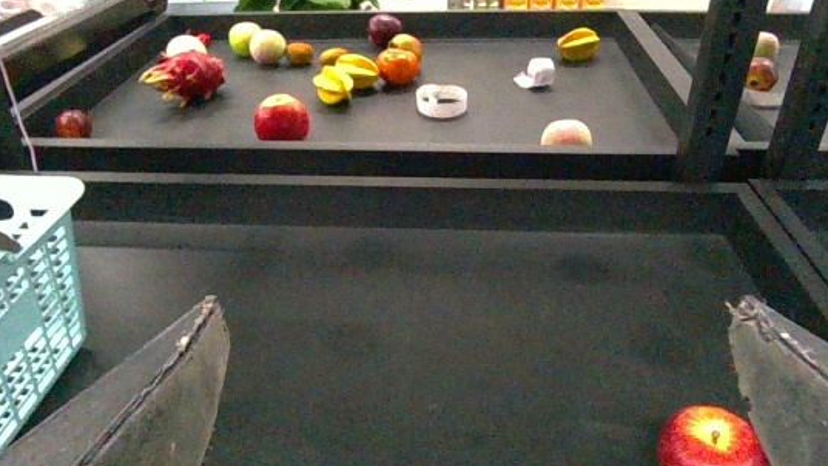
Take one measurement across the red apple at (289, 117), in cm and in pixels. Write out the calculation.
Real size ≈ 9.1 cm
Opposite edges: (255, 117), (309, 117)
Size in the image = 309 - 255 = 54 px
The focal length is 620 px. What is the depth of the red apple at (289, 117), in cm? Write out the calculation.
Distance = focal length * real size / size in the image = 620 * 9.1 / 54 = 104.5 cm
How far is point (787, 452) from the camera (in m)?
0.086
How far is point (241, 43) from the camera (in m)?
1.467
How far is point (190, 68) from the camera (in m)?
1.217
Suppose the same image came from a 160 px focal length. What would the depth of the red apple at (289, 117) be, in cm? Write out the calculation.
Distance = focal length * real size / size in the image = 160 * 9.1 / 54 = 27.0 cm
